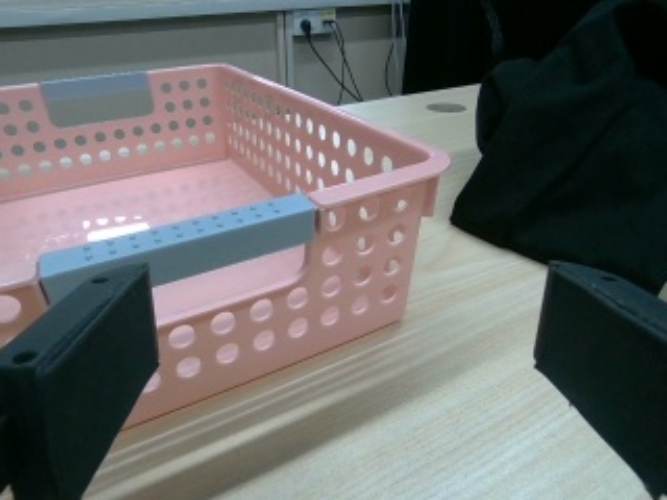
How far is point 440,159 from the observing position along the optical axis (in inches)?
6.88

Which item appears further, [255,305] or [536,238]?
[536,238]

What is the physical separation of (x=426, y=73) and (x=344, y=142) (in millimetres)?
1490

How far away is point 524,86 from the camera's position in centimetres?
29.2

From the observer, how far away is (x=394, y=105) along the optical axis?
1.907 feet

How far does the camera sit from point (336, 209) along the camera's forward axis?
0.153 m

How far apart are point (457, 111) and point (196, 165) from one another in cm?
32.6

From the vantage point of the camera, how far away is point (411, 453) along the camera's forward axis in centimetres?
15.8

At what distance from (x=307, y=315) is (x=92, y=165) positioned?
0.896 feet

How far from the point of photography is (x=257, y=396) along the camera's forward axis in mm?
177

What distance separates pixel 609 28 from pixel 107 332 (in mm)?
319

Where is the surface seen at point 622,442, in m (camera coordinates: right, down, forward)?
(0.047, 0.031, 0.076)

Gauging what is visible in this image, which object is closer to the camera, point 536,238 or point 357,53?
point 536,238

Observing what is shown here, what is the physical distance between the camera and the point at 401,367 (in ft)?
0.629

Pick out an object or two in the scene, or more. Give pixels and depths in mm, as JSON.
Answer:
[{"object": "garment", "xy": [620, 146], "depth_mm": 260}]

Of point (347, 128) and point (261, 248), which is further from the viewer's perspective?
point (347, 128)

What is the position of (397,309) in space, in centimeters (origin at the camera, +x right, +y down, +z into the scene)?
(2.9, 2.7, 21.0)

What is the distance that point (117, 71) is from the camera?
55.33 inches
